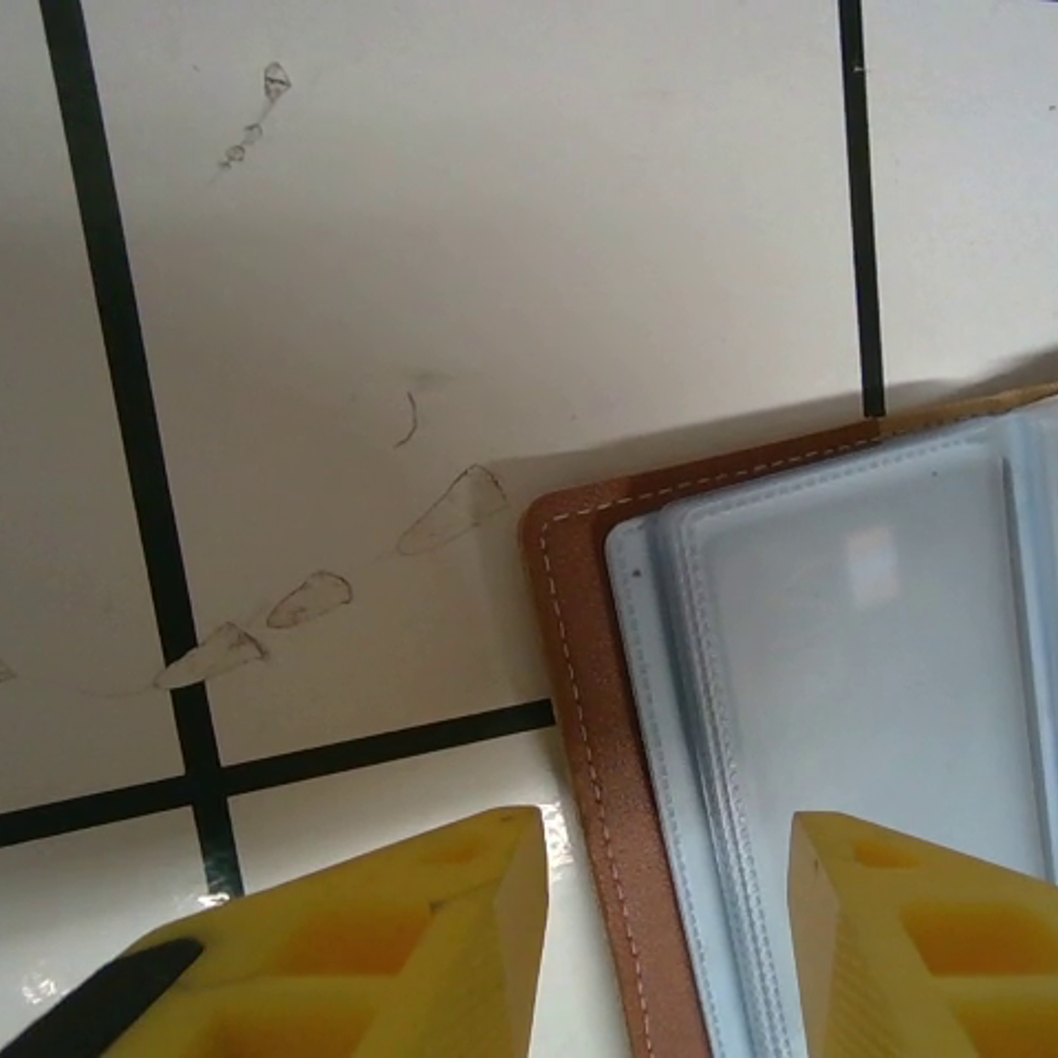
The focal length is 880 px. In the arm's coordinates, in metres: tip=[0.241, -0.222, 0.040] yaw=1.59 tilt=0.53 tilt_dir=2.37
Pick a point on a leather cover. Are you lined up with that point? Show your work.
Leather cover: at (567, 523)
Going straight down, the gripper lands at: (595, 772)
Gap right in the image ≈ -0.003 m
Gap up in the image ≈ 0.033 m
Image right, in the arm's axes = (cos(yaw), sin(yaw)) = (cos(1.59), sin(1.59)) = (-0.019, 1.000)
Image up, in the arm's axes = (-sin(yaw), cos(yaw)) = (-1.000, -0.019)
Move = gap right × image right + gap up × image up = -0.003 × (-0.019, 1.000) + 0.033 × (-1.000, -0.019) = (-0.033, -0.004) m
New position = tip + move = (0.241, -0.222) + (-0.033, -0.004) = (0.208, -0.226) m
Distance to move = √((-0.033)² + (-0.004)²) = 0.033 m
Lined up (within 0.02 m)? 0.033 ≥ 0.02, so no
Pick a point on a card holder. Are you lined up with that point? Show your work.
Card holder: at (1048, 640)
Going straight down, the gripper lands at: (595, 772)
Gap right in the image ≈ 0.072 m
Gap up in the image ≈ 0.013 m
Image right, in the arm's axes = (cos(yaw), sin(yaw)) = (cos(1.59), sin(1.59)) = (-0.019, 1.000)
Image up, in the arm's axes = (-sin(yaw), cos(yaw)) = (-1.000, -0.019)
Move = gap right × image right + gap up × image up = 0.072 × (-0.019, 1.000) + 0.013 × (-1.000, -0.019) = (-0.014, 0.072) m
New position = tip + move = (0.241, -0.222) + (-0.014, 0.072) = (0.227, -0.150) m
Distance to move = √((-0.014)² + 0.072²) = 0.073 m
Lined up (within 0.02 m)? 0.073 ≥ 0.02, so no
